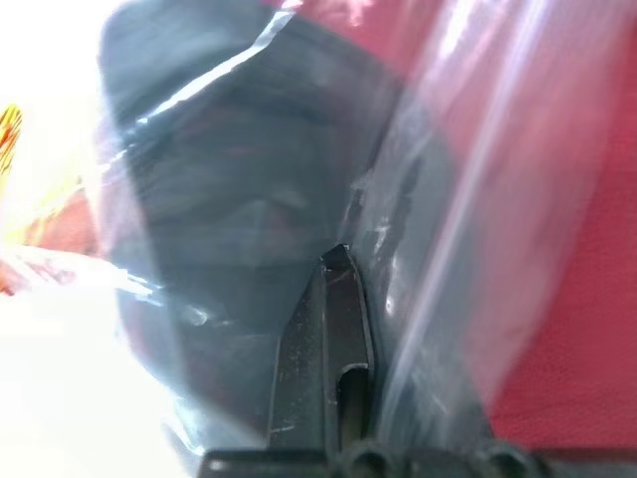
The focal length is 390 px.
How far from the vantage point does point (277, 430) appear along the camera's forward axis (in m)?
0.061

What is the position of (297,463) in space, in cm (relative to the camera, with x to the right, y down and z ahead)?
(-0.3, 3.0, 5.2)

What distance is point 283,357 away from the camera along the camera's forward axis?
0.218 feet

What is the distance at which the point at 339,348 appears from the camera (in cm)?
6.8

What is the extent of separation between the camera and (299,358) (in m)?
0.065

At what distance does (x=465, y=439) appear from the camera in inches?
2.63

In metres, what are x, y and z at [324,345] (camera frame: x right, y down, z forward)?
(0.001, 0.018, 0.067)

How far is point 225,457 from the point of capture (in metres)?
0.056

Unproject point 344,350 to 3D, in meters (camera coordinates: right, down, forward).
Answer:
(0.005, 0.019, 0.068)

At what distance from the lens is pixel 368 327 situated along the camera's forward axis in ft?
0.238

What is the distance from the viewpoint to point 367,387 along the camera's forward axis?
6.7 centimetres

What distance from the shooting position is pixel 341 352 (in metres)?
0.068
